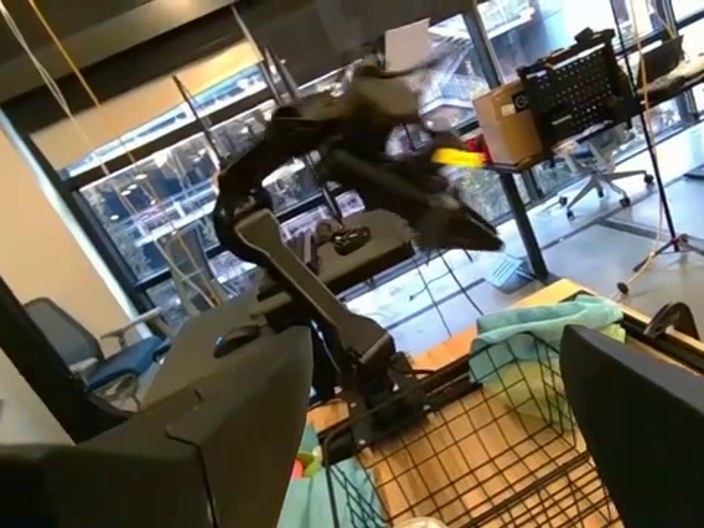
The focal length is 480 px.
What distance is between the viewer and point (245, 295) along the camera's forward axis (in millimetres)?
1633

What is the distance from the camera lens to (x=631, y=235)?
8.977ft

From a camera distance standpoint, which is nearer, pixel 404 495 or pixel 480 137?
pixel 404 495

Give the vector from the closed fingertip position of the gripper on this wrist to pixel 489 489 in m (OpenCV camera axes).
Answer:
(0.138, 0.242, 0.426)

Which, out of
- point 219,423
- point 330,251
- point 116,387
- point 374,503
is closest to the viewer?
point 219,423

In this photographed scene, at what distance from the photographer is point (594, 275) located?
2.532 metres

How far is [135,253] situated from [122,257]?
96 millimetres

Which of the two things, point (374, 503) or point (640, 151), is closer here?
point (374, 503)

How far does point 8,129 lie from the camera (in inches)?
127.43

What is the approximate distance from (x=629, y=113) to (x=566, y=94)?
0.332 metres

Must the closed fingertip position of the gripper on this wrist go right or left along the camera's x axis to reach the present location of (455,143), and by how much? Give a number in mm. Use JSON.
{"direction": "right", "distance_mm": 88}

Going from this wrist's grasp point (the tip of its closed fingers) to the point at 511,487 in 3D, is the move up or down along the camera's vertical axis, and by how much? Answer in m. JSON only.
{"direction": "down", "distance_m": 0.236}

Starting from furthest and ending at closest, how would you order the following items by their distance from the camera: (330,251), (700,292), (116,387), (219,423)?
(116,387)
(700,292)
(330,251)
(219,423)

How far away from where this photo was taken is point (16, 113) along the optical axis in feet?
10.758

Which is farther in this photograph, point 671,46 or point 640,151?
point 640,151

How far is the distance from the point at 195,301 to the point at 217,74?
154.4 centimetres

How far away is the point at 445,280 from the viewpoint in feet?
10.991

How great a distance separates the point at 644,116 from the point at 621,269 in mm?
798

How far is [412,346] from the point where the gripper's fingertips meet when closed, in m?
2.658

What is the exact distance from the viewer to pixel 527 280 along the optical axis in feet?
9.141

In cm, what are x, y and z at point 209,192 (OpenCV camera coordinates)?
(-101.4, -51.2, 351.6)

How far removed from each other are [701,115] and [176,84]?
4.025m

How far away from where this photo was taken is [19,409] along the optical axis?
310.2cm

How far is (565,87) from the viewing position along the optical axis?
82.84 inches

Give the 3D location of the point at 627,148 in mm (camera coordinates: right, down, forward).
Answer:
(2115, -887, 3447)

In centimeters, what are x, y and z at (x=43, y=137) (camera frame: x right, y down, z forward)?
(-203.6, -84.3, 333.2)

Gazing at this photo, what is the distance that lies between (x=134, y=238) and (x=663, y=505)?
12.622 feet
